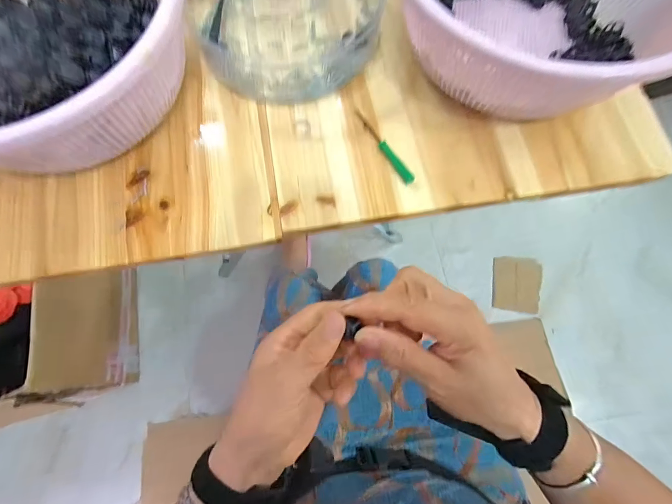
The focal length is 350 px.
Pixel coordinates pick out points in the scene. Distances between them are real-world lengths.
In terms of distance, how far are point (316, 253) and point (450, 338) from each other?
899mm

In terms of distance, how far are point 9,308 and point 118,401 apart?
387mm

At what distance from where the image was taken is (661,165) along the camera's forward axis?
1.088ft

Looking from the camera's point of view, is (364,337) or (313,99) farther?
(313,99)

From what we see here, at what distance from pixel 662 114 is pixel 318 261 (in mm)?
1519

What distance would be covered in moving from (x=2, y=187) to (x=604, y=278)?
4.549ft

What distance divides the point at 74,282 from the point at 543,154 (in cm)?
87.9

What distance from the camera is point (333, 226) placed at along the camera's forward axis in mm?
320

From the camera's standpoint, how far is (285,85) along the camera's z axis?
0.359m

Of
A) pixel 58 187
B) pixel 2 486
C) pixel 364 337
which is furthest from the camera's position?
pixel 2 486

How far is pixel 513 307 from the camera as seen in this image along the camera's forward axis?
3.581 feet

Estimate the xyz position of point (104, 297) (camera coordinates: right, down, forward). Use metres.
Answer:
(-0.560, 0.111, 0.847)

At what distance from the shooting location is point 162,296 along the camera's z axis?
3.534ft

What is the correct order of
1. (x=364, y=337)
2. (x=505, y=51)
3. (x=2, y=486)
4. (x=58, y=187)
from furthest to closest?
(x=2, y=486) > (x=505, y=51) > (x=58, y=187) > (x=364, y=337)

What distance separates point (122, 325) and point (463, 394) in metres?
1.022

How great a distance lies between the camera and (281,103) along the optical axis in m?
0.356

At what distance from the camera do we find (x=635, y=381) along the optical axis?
103.3 centimetres

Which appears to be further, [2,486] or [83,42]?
[2,486]

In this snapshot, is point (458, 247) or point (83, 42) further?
point (458, 247)

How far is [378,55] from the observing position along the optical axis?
0.375m

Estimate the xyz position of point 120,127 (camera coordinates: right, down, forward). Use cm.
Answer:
(-17.8, -10.3, 29.0)

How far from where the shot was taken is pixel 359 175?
33.3 cm

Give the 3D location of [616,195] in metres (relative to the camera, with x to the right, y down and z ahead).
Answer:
(0.926, -0.187, 1.158)
